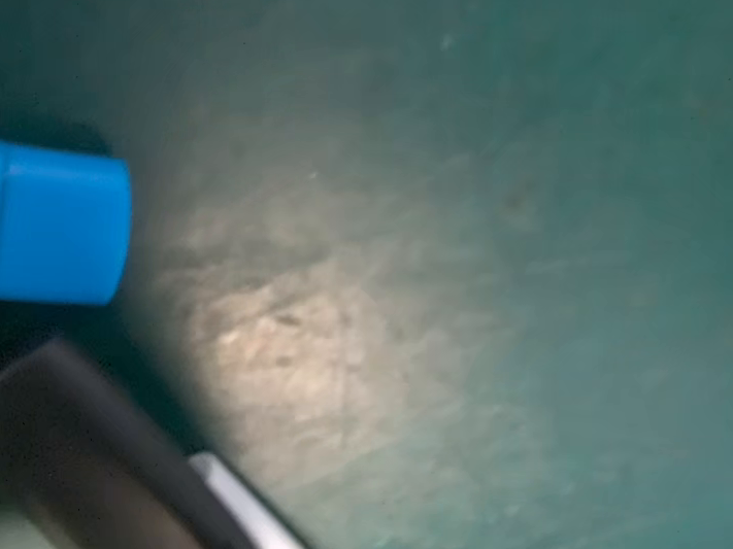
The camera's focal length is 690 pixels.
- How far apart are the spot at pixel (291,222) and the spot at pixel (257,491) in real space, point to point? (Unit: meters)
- Looks like 0.043 m.
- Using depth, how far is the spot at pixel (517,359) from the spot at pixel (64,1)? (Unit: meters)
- That's roughly 0.084 m.
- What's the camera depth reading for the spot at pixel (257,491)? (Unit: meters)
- About 0.112 m.
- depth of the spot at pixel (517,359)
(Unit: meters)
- The depth is 0.121 m.
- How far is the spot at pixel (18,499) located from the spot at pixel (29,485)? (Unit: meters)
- Looks like 0.003 m.
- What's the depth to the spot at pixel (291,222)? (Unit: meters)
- Depth: 0.093 m.
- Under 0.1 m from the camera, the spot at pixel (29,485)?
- yes
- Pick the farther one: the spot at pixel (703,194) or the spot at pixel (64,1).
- It would be the spot at pixel (703,194).
